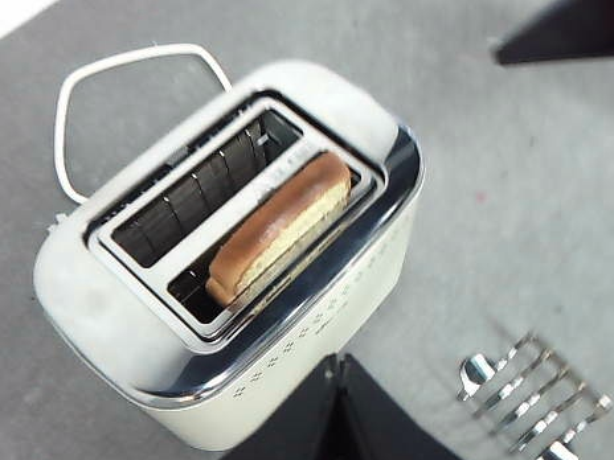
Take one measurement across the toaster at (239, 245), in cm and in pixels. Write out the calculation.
True span ≈ 24.8 cm
Endpoints: (102, 377), (384, 109)
Apparent span = √((384 − 102)² + (377 − 109)²) = 389 px
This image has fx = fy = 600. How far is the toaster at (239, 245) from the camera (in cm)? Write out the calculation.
Depth = focal length × true span ÷ apparent span = 600 × 24.8 ÷ 389 = 38.3 cm
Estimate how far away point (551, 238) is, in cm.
57.9
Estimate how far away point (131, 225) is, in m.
0.385
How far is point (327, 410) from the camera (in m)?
0.104
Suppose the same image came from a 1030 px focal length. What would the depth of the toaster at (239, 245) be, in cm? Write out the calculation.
Depth = focal length × true span ÷ apparent span = 1030 × 24.8 ÷ 389 = 65.7 cm
